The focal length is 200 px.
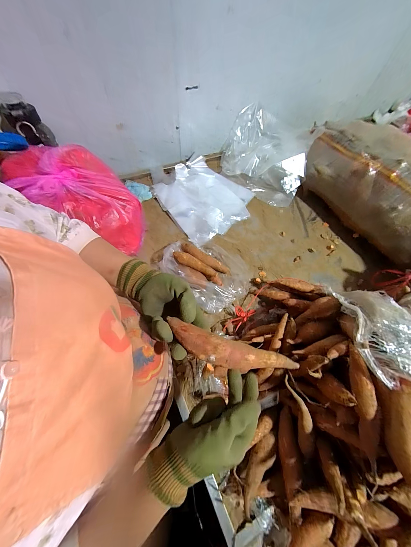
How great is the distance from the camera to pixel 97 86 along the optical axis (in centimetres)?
52.2

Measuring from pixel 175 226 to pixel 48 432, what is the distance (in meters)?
0.562

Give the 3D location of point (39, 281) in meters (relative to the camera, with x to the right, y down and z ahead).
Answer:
(-0.147, 0.007, 0.176)

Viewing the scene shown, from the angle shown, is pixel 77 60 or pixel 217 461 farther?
pixel 77 60

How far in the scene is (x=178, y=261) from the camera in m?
0.539

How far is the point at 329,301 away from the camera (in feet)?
1.362

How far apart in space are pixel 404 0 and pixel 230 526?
1.423m

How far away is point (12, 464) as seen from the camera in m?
0.131

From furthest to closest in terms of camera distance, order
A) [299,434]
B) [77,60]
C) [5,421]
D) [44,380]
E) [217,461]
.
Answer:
[77,60], [299,434], [217,461], [44,380], [5,421]

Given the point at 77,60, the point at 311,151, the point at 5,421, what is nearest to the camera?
the point at 5,421

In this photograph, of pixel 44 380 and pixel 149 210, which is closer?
pixel 44 380

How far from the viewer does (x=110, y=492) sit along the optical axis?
25.7cm

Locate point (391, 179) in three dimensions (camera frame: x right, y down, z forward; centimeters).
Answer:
(50.0, -25.5, 53.6)

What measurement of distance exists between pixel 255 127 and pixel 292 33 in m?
0.272

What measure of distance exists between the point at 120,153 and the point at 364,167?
74.7 centimetres

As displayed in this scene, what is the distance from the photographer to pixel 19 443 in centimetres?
13.7

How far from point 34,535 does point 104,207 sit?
501 millimetres

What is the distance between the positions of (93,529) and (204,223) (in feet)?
2.020

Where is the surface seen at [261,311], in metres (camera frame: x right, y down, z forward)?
(0.149, 0.102, 0.530)

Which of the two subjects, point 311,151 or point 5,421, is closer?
point 5,421

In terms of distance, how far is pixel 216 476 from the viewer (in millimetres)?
374

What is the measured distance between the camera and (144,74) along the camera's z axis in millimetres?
511

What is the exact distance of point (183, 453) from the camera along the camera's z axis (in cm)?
23.4
